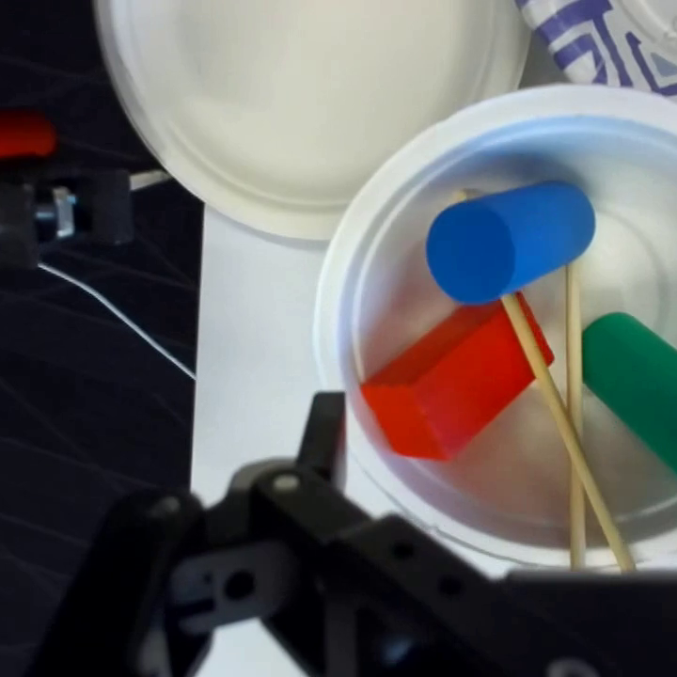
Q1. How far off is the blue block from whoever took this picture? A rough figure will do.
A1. Approximately 0.18 metres.

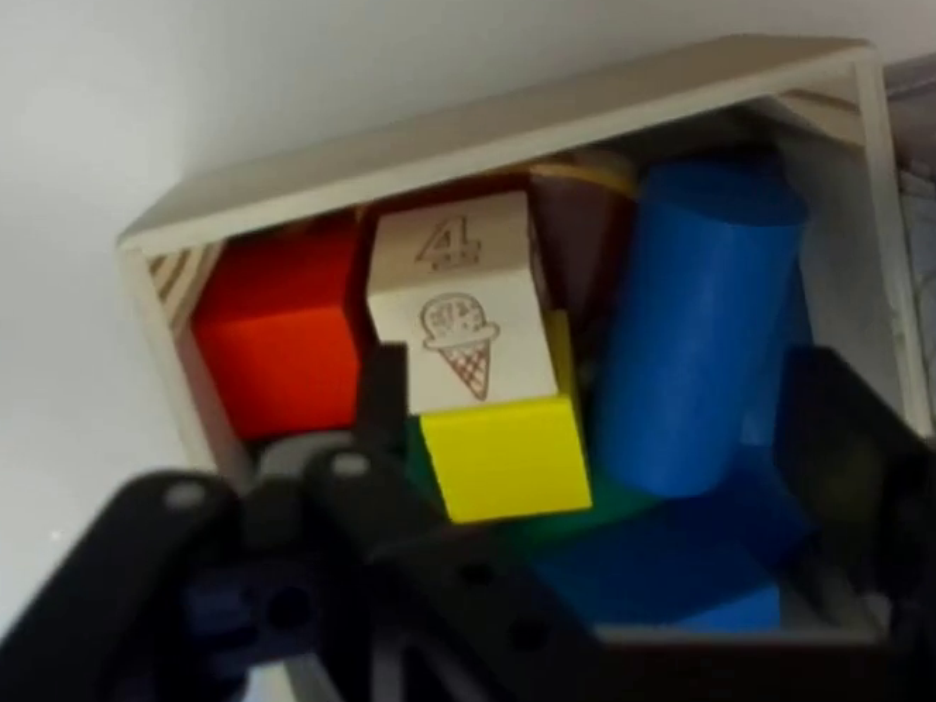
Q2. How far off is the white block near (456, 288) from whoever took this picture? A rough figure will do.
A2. Approximately 0.18 metres.

